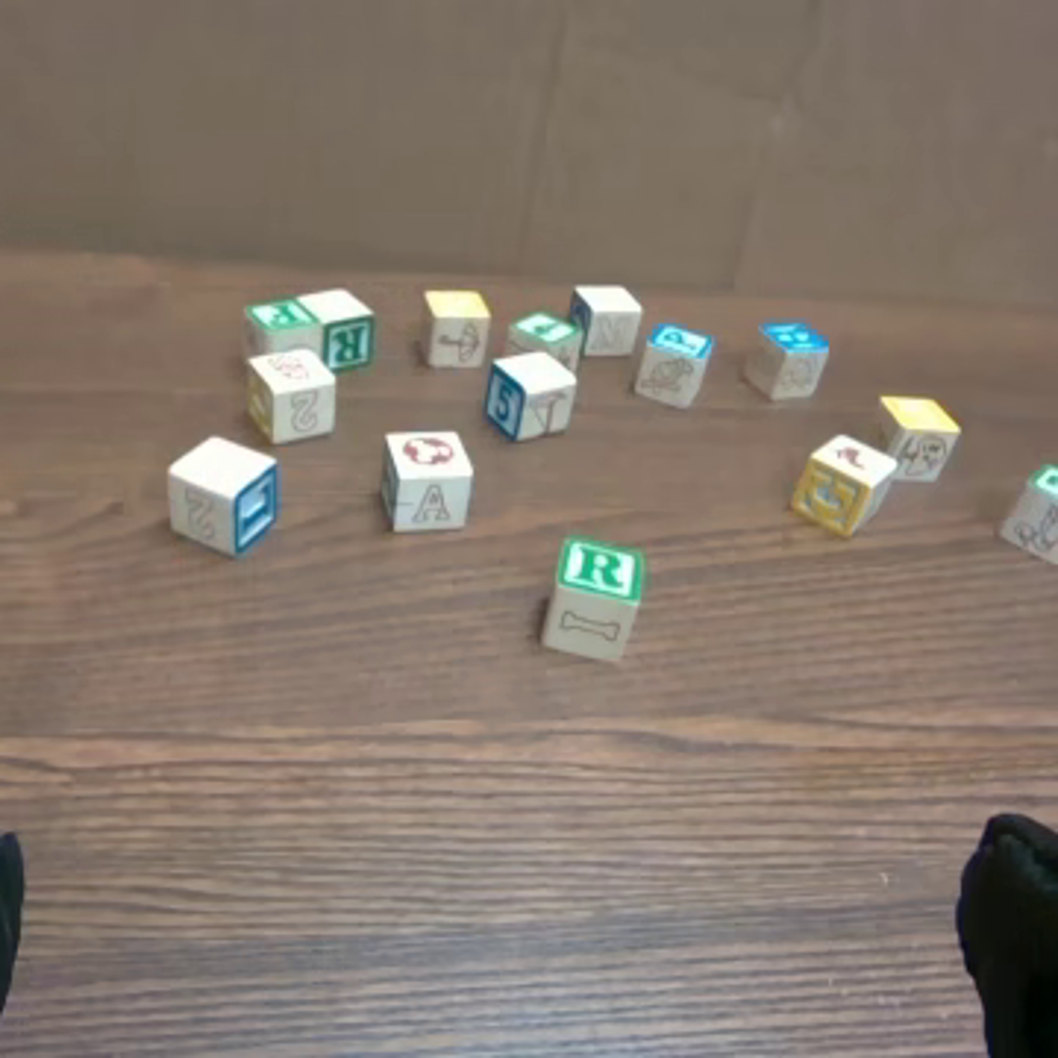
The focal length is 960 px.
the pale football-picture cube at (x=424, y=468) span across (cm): 3.5
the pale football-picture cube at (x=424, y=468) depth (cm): 37.9
